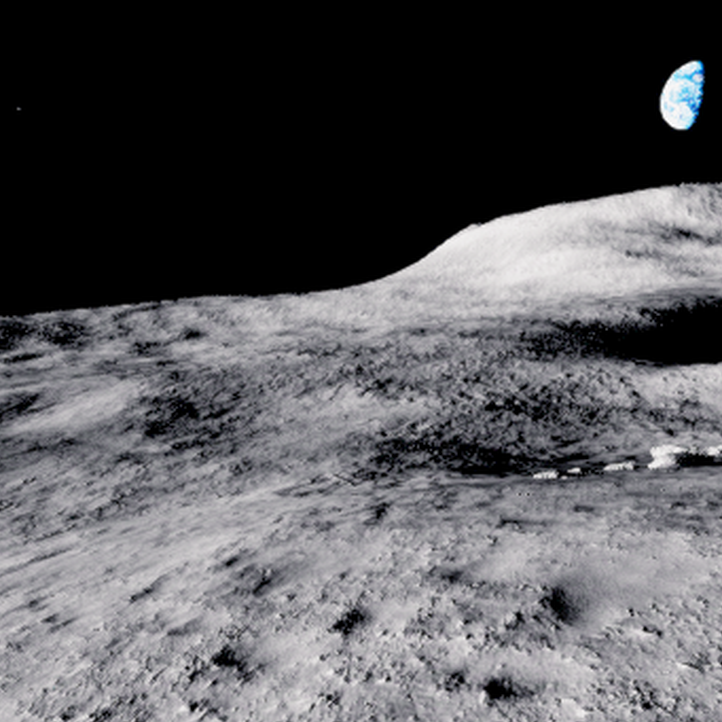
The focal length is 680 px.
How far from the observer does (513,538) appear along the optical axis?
24.5 feet

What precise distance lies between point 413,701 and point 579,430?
3744 centimetres

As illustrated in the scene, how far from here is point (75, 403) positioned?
75.4m

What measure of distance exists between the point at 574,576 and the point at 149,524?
18.9 m

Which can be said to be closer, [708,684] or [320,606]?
[708,684]

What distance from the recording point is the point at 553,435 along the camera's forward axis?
38006mm

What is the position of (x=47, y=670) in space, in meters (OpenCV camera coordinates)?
(-2.85, 2.93, 6.81)

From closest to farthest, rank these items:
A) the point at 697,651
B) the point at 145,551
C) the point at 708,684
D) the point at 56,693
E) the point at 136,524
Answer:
the point at 708,684 < the point at 697,651 < the point at 56,693 < the point at 145,551 < the point at 136,524

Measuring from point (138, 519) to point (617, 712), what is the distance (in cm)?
2348

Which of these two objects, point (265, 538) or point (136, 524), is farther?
point (136, 524)

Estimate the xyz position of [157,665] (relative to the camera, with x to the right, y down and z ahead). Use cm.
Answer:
(-170, 267, 612)

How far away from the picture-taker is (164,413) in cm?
6356

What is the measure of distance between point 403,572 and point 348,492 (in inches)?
563

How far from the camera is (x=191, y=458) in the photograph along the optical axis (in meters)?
42.0

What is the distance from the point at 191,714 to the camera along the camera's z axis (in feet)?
15.9

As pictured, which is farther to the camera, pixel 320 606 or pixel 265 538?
pixel 265 538

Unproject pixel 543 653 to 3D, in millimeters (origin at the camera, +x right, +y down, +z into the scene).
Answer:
(1206, 1941, 4222)

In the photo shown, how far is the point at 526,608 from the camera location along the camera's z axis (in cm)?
512

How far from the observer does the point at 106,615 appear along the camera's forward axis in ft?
27.7

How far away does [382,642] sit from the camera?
5244 millimetres

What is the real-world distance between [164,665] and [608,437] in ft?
111

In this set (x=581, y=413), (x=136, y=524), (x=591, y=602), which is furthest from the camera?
(x=581, y=413)

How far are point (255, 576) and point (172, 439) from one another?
45941mm
